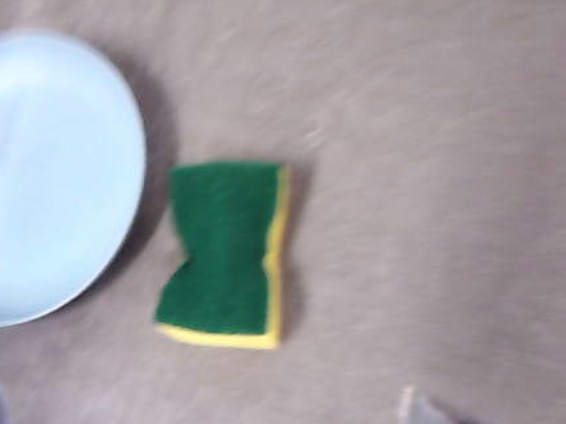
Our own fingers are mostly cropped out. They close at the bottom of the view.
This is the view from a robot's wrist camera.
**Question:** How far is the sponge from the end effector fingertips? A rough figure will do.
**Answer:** 19 cm

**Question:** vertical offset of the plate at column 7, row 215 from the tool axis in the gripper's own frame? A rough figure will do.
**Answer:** Down: 3 cm

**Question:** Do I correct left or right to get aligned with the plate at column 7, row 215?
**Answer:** Left

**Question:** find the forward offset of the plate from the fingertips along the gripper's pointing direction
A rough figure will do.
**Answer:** 30 cm

